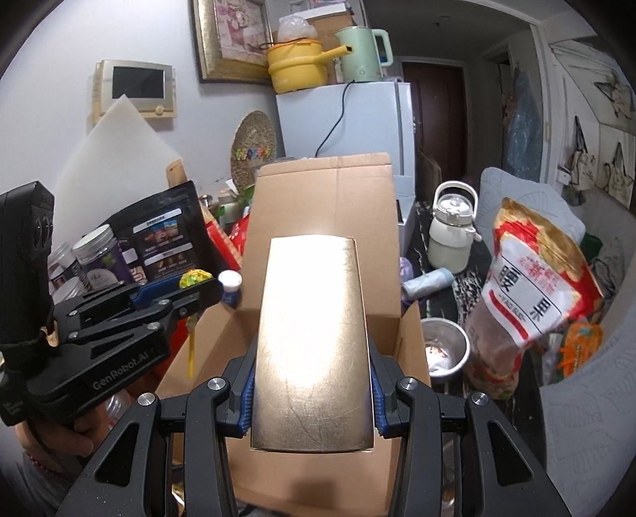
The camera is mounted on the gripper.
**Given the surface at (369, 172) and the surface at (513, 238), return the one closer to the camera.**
the surface at (513, 238)

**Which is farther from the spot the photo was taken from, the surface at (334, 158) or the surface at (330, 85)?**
the surface at (330, 85)

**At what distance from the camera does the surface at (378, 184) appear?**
about 34.2 cm

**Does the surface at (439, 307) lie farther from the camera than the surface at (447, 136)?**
no

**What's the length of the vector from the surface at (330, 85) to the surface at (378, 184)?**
about 65.9 cm

